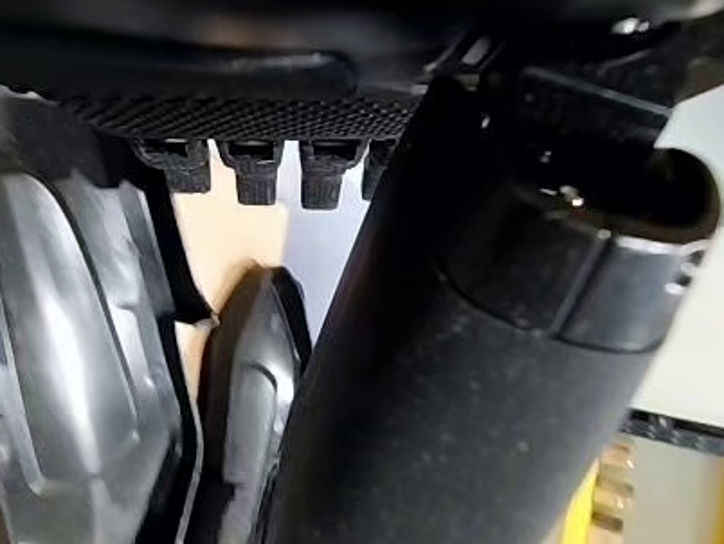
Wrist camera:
Prompt: Measure how much further back the point at [199, 408] is relative to the point at [164, 204]. Answer in cm.
Response: ~9.0 cm

Prompt: Measure how much further back the point at [99, 362] is relative to the point at [552, 218]. Answer in cm.
Response: ~23.4 cm

Prompt: Measure how much further back the point at [235, 357] is relative to the point at [508, 444]. Answer in cm.
Response: ~33.1 cm

Prompt: What's the z-distance of the point at [92, 368] from the camera, in cm?
Response: ~28.2 cm

